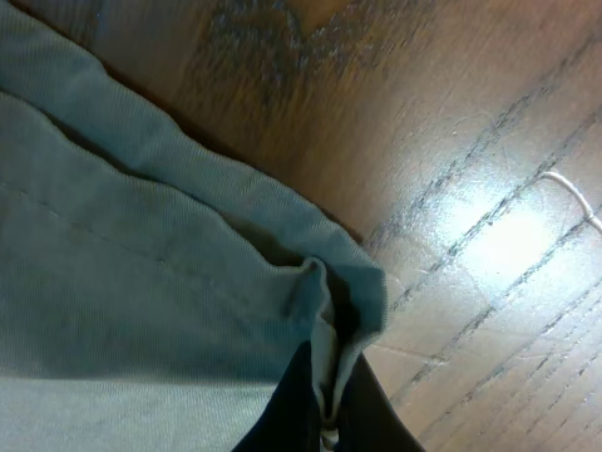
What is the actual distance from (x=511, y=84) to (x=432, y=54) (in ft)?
0.052

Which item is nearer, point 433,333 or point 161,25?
point 161,25

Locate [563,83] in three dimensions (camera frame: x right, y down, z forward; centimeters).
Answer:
(4.8, -2.6, 7.0)

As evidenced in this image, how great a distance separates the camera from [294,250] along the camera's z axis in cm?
8.5

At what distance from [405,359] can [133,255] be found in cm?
6.7

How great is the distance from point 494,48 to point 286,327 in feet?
0.223

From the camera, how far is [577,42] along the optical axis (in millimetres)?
67

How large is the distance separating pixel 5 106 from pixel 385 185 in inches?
2.73

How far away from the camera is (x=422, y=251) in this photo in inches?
3.37

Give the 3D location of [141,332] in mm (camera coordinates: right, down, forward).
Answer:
(-35, 23, 92)

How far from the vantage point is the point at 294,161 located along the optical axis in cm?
7.8

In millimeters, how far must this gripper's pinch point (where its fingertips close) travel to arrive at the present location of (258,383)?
16

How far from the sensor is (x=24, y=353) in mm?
93

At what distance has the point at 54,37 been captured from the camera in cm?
6.9

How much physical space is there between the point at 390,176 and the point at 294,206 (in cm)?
2.0

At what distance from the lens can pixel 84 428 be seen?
106 millimetres

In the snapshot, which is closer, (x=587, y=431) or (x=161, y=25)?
(x=161, y=25)

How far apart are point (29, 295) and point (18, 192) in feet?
0.073

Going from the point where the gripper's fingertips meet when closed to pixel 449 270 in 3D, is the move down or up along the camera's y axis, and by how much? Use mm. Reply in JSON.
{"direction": "up", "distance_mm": 25}

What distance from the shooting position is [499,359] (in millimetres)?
99

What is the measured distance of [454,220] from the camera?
8.3cm

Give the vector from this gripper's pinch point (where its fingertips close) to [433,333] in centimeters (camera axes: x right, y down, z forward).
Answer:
(2.6, -0.9, 0.0)

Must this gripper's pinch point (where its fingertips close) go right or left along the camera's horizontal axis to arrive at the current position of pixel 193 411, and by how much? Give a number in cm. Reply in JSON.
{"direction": "left", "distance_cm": 3.2}

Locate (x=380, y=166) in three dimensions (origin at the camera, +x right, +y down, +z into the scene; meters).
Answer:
(0.015, -0.011, 0.078)

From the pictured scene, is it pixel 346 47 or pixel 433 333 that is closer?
pixel 346 47
